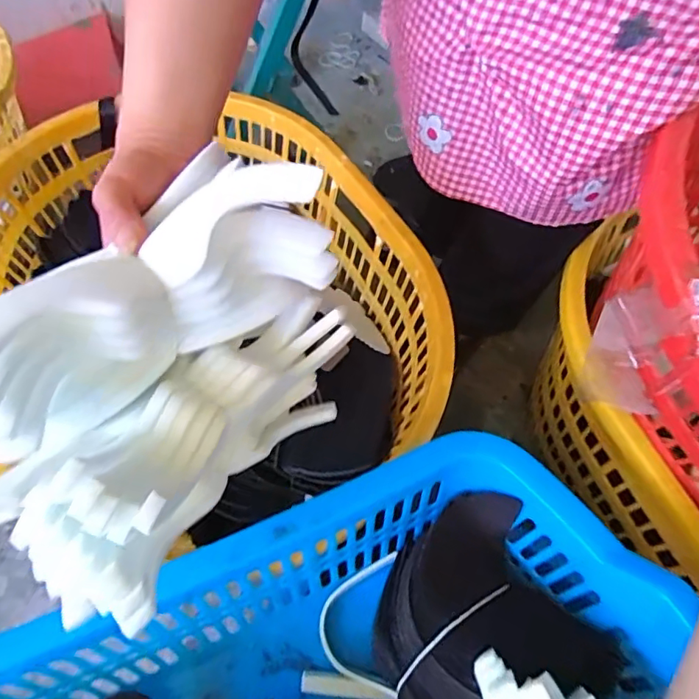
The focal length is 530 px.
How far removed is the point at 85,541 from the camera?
25.9 centimetres

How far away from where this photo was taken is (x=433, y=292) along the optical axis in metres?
0.551

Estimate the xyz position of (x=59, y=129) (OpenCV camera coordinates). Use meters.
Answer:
(-0.378, -0.286, 0.653)

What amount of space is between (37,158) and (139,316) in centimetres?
54.1

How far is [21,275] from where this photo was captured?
65.5cm

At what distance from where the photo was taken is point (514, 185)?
19.60 inches

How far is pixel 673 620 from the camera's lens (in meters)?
0.359

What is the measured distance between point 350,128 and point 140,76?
2.761 ft

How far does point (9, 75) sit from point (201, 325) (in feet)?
2.194

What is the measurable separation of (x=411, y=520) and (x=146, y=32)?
0.432 m

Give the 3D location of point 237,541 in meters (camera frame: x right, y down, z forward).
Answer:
(-0.080, 0.134, 0.373)

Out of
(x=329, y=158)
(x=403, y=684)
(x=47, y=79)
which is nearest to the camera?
(x=403, y=684)

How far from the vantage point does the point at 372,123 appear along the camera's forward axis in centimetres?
111.8

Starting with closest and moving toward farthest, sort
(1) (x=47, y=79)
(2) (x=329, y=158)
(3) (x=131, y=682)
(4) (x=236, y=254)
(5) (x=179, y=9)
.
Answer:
(4) (x=236, y=254)
(5) (x=179, y=9)
(3) (x=131, y=682)
(2) (x=329, y=158)
(1) (x=47, y=79)

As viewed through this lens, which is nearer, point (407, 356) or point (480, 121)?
point (480, 121)

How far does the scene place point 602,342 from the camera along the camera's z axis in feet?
1.508

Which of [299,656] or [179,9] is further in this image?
[299,656]

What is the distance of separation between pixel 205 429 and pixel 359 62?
118.1cm

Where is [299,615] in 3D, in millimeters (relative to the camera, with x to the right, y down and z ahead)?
(-48, 249, 504)

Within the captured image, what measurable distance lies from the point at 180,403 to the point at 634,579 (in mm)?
322

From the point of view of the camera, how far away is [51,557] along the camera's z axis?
10.13 inches

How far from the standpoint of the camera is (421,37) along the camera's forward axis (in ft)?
1.488

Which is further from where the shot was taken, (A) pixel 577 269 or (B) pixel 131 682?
(A) pixel 577 269
